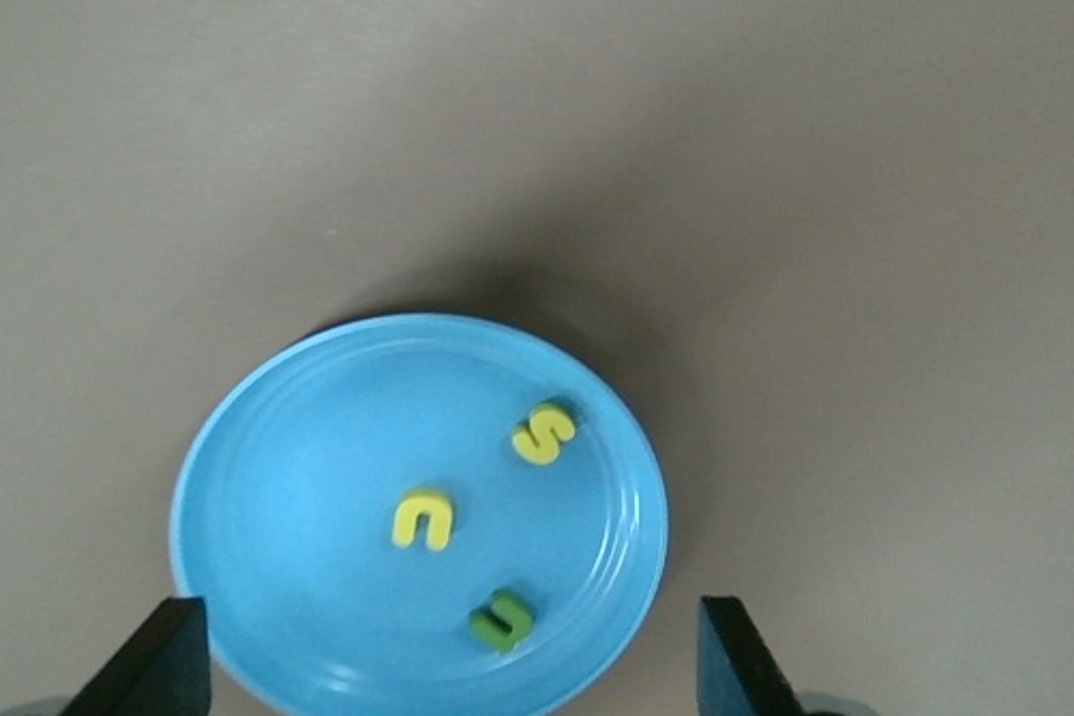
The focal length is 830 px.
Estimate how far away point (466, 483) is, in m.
0.345
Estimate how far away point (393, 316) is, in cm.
30.2
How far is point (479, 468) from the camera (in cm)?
34.4
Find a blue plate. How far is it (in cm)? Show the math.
Pixel: (341, 624)
Edges: (172, 530), (665, 530)
Size in the image = 665 − 172 = 493 px
Real size ≈ 19.5 cm
Depth = focal length × real size ÷ size in the image = 830 × 19.5 ÷ 493 = 32.8 cm
